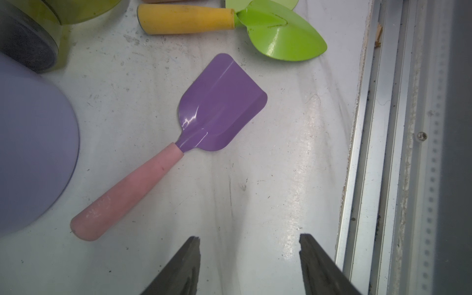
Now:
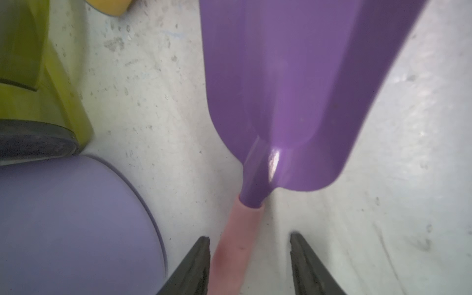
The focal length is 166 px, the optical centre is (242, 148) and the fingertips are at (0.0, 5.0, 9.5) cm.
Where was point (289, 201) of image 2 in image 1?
[195, 157]
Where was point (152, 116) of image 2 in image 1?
[133, 85]
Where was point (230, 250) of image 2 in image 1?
[156, 167]
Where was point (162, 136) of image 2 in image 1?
[134, 98]
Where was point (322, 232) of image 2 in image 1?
[206, 177]
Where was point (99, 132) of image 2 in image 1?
[73, 71]
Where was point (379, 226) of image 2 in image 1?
[230, 177]
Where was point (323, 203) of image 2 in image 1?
[211, 161]
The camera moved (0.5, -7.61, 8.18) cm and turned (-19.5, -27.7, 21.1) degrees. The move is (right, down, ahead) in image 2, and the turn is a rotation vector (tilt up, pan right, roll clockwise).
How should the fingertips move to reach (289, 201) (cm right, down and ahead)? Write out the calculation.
Match in image 1: (195, 157)
Lens distortion: small
Without the rotation = (195, 157) rotated by (19.5, 27.7, -21.1) degrees = (271, 101)
Parallax in y = 101 - 201 = -100 px
Pixels from centre = 101 - 148 = -47 px
Depth = (focal length * move down - pixels from centre * move ahead) / parallax = (166 * (-7.61) - (-47) * 8.18) / (-100) = (-1263.26 - (-384.46)) / (-100) = -878.8 / (-100) = 8.8 cm
Right of the camera ~ 2.4 cm
Down from the camera ~ 2.6 cm
Offset = (right, down, depth) - fingertips = (2.4, 2.6, 8.8) - (0.0, 5.0, 9.5) = (2.4, -2.4, -0.7) cm
Would closing now pinch that exact spot? no
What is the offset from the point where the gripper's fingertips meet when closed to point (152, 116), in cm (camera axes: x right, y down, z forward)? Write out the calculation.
Match in image 1: (133, 85)
Lens distortion: small, but non-square pixels can throw off triangulation
Estimated depth ~ 11.0 cm
Right of the camera = (x - centre x) * depth / focal length = (152 - 242) * 11.0 / 166 = -6.0 cm
Down from the camera = (y - centre y) * depth / focal length = (116 - 148) * 11.0 / 166 = -2.1 cm
Offset = (right, down, depth) - fingertips = (-6.0, -2.1, 11.0) - (0.0, 5.0, 9.5) = (-6.0, -7.1, 1.5) cm
Would closing now pinch that exact spot? no
